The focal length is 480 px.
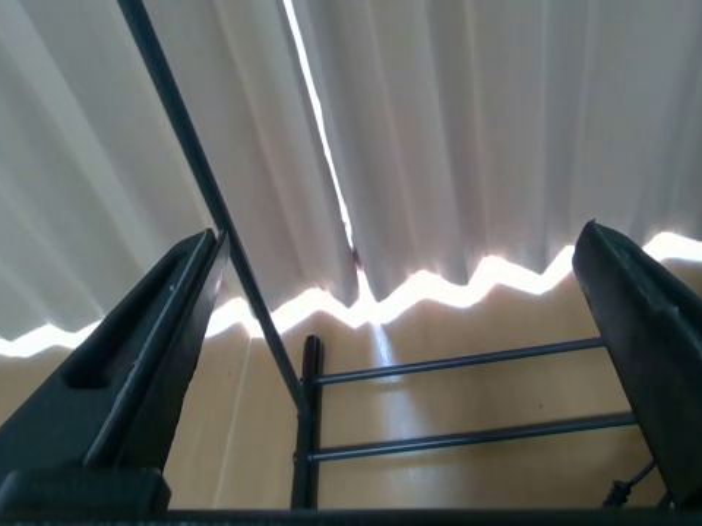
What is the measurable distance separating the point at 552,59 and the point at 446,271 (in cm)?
47.3

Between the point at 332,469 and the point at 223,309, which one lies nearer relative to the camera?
the point at 332,469

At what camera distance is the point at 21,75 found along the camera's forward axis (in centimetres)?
79.0

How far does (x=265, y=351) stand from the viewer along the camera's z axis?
3.547ft

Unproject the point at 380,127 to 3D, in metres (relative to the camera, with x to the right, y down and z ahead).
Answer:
(0.053, -0.241, 0.844)

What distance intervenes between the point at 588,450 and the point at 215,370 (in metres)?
0.762

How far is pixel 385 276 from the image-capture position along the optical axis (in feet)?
3.472

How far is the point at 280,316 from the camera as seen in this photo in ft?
3.702

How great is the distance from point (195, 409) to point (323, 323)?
1.080 feet

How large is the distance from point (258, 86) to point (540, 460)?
78.2 centimetres

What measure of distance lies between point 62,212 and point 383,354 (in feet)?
2.357

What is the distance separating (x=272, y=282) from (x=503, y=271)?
20.50 inches

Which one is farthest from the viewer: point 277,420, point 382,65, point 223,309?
point 223,309

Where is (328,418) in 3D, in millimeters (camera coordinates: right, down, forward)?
(-44, 301, 926)

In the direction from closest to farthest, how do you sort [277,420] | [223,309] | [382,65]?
[382,65] → [277,420] → [223,309]

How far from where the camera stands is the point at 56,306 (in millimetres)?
1169

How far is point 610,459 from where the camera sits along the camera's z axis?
2.486 feet

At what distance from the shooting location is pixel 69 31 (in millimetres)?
733

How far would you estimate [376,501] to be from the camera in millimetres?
799

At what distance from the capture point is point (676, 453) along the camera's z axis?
0.462 feet

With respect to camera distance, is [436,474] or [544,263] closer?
[436,474]

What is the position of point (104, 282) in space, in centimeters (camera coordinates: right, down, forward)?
(-56.2, 4.4, 110.1)

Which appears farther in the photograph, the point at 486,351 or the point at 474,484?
the point at 486,351
